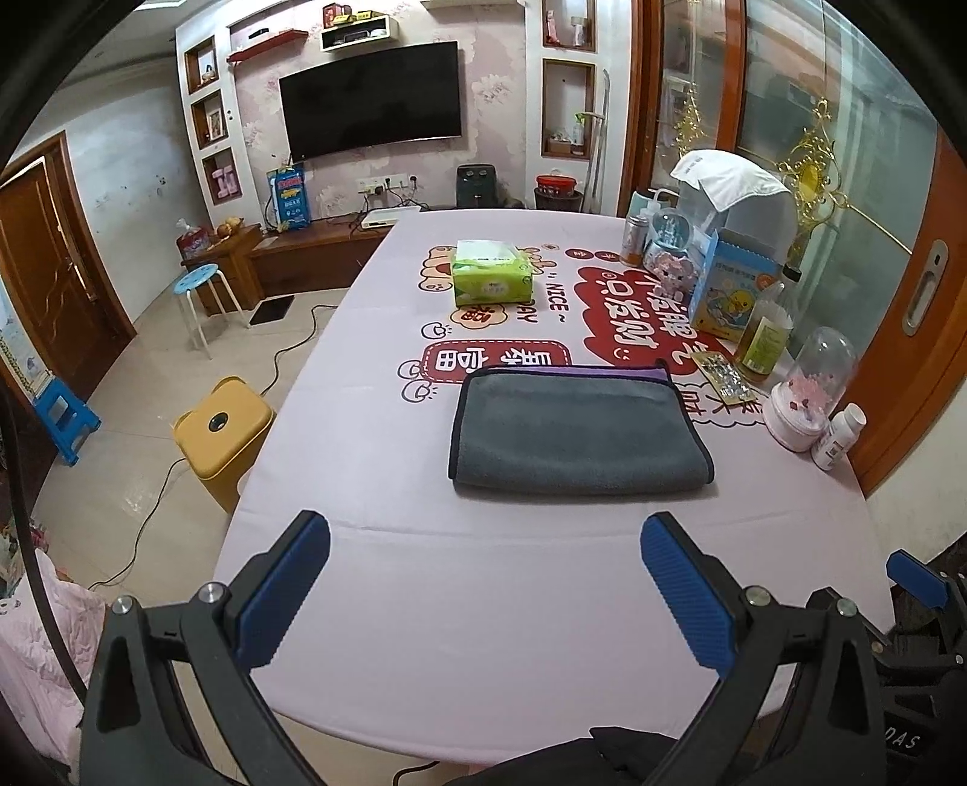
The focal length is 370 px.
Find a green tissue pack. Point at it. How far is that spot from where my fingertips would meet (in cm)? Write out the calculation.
Where the fingertips would meet: at (481, 506), depth ≈ 13.1 cm
Green tissue pack: at (488, 271), depth ≈ 58.1 cm
Forward = object depth - fingertip depth = 58.1 - 13.1 = 45.0 cm
Right of the fingertips ≈ 1.1 cm
Down from the fingertips ≈ -26.1 cm
Distance = √(forward² + right² + down²) = √(45.0² + 1.1² + (-26.1)²) = 52.0 cm
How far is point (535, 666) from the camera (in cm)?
26.5
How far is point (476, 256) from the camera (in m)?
0.605
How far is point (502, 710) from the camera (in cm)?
23.8
